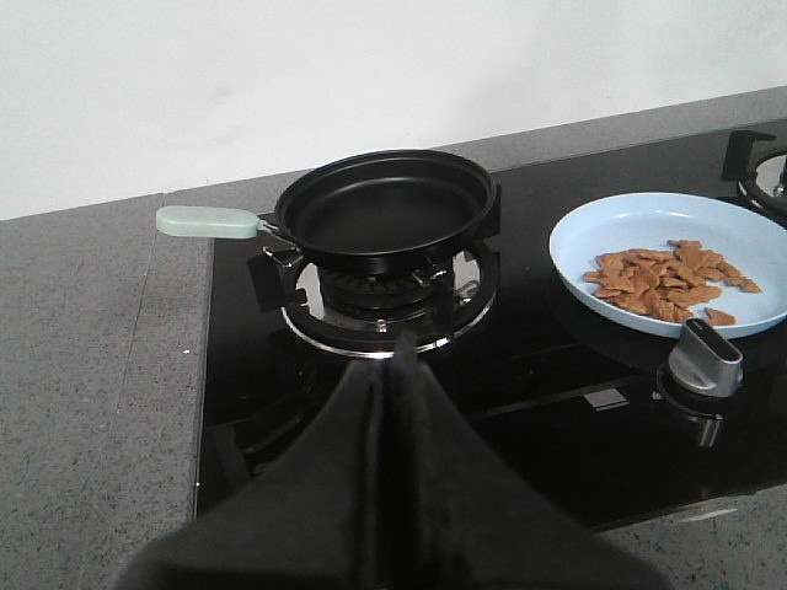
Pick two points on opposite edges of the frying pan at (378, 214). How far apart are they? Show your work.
Actual span ~ 20.5 cm
Opposite edges: (202, 236), (498, 199)
Span in pixels = sqrt((498 - 202)**2 + (236 - 199)**2) = 298 px
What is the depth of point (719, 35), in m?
0.748
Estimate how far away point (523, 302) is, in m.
0.469
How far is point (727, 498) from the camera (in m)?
0.323
